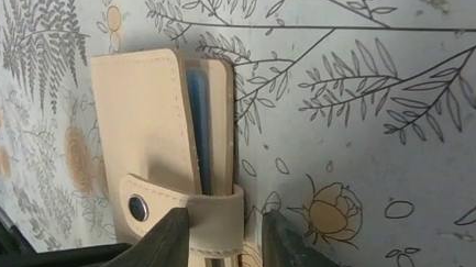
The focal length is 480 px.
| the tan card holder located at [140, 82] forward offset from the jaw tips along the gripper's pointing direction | 1.9 in. |
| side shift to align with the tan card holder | Left 1.2 in. |
